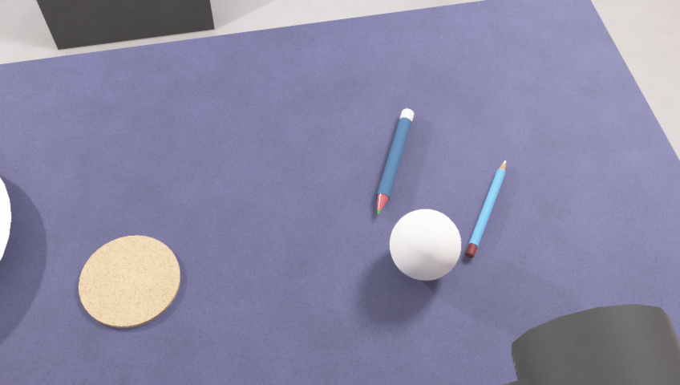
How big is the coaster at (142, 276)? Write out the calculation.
Real span ≈ 9.3 cm
Opposite edges: (81, 299), (177, 263)
Span in pixels = √((177 - 81)² + (299 - 263)²) = 103 px
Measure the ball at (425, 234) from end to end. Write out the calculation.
Real span ≈ 6.4 cm
Opposite edges: (425, 209), (425, 280)
Span in pixels = 280 - 209 = 71 px
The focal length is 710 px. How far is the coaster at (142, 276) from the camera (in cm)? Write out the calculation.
Distance = focal length · real span / span in pixels = 710 · 9.3 / 103 = 64.1 cm
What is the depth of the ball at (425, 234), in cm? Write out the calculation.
Distance = focal length · real span / span in pixels = 710 · 6.4 / 71 = 64.0 cm
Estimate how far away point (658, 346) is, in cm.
33.8
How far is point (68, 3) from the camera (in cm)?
193.9
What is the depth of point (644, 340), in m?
0.34
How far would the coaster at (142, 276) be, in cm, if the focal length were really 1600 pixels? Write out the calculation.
Distance = focal length · real span / span in pixels = 1600 · 9.3 / 103 = 144.5 cm
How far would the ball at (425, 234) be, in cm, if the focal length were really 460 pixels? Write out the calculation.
Distance = focal length · real span / span in pixels = 460 · 6.4 / 71 = 41.5 cm
